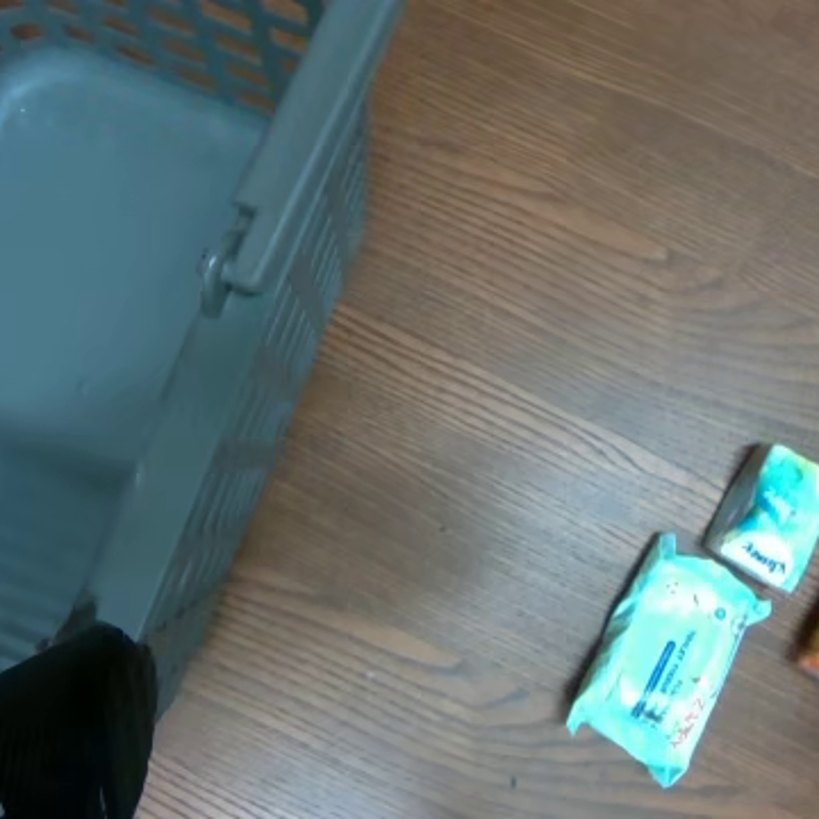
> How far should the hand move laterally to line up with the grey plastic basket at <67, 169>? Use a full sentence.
The lateral move that lines the hand up with the grey plastic basket at <67, 169> is 9.8 inches to the left.
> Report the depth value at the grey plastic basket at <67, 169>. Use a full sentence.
The camera is separated from the grey plastic basket at <67, 169> by 16.7 inches.
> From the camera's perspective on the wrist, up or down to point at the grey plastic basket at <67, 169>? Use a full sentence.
The gripper, to aim squarely at the grey plastic basket at <67, 169>, must move in the image up.
